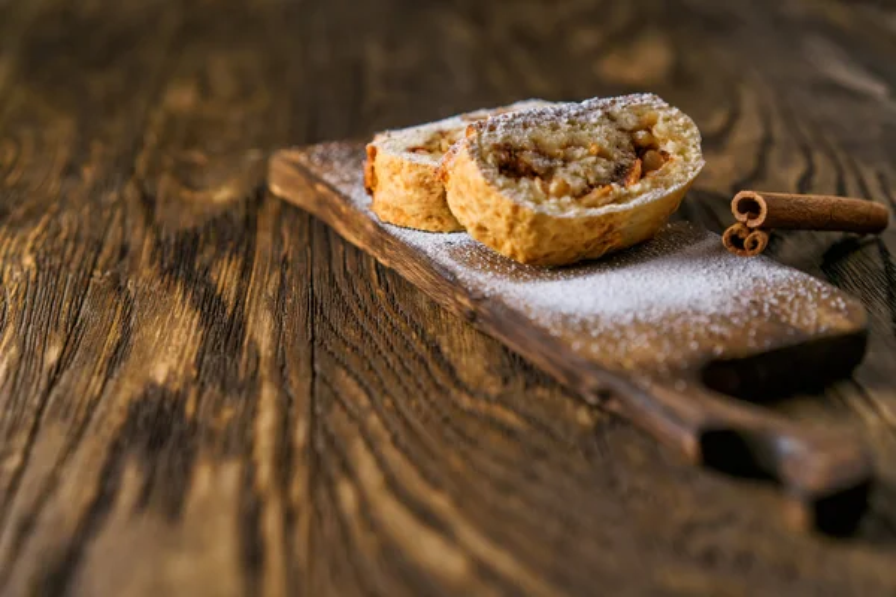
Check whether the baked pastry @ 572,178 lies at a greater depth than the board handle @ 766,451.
Yes.
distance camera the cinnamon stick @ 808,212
Roughly 57.9 cm.
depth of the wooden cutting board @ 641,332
Approximately 50.6 cm.
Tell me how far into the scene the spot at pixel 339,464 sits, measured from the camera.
Its depth is about 47.6 cm.
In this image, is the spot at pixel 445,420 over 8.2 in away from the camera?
Yes.
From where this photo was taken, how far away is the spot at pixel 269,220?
About 67.7 cm.
